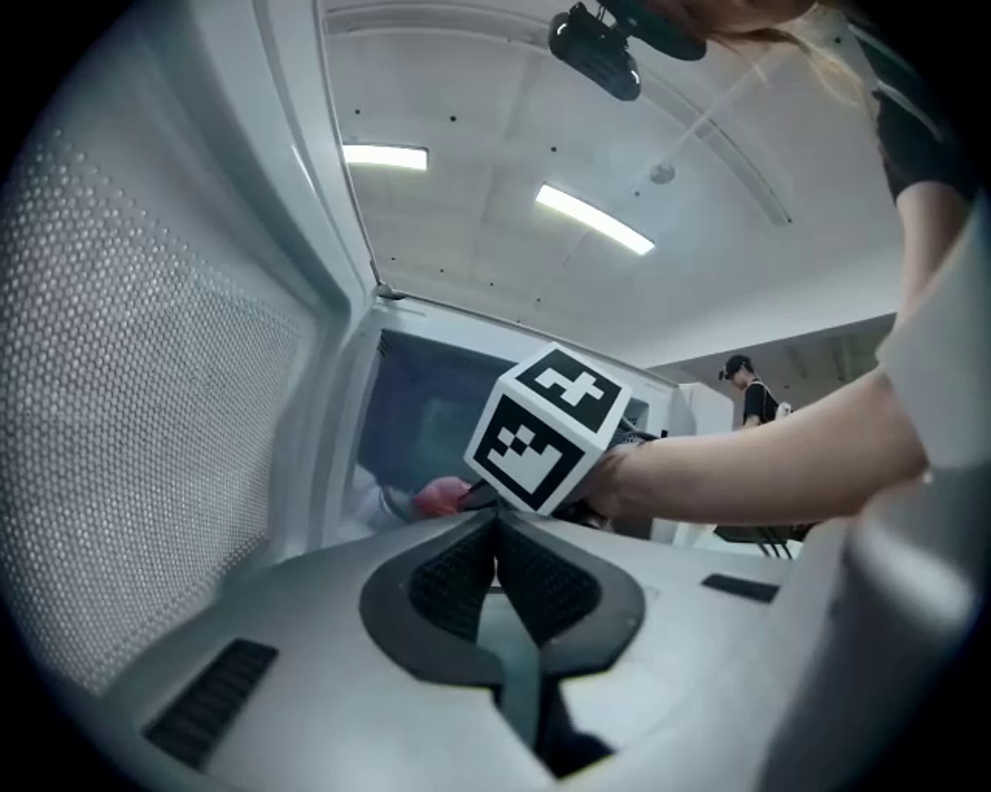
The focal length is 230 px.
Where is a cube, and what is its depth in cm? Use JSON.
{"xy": [550, 429], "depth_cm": 10.9}
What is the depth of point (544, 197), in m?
1.633
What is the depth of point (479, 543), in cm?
9.1
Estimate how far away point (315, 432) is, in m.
0.121
